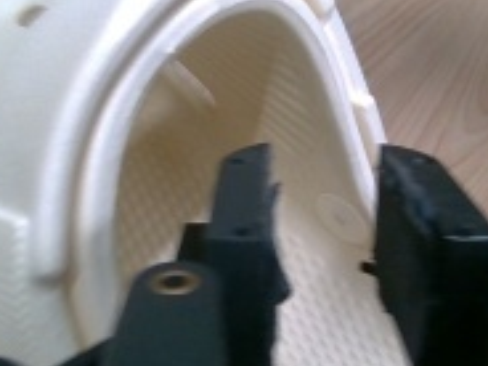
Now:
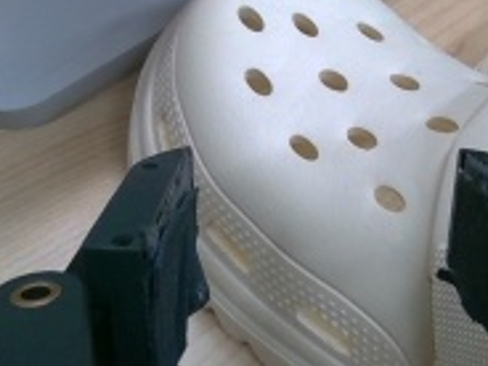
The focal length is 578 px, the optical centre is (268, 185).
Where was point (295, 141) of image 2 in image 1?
out of view
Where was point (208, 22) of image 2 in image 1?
out of view
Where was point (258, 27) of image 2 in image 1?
out of view
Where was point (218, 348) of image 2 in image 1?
out of view
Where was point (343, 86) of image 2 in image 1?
out of view
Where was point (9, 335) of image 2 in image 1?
on the gripper
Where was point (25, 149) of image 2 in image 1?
out of view
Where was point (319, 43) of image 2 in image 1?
out of view
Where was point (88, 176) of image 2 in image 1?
out of view
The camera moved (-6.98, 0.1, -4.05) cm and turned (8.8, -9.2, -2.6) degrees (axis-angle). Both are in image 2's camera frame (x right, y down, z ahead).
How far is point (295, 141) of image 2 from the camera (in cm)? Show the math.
Same point in image 1: out of view, so can't triangulate
Depth ≈ 15.9 cm
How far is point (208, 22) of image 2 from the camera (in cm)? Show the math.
Same point in image 1: out of view, so can't triangulate
Depth ≈ 17.3 cm
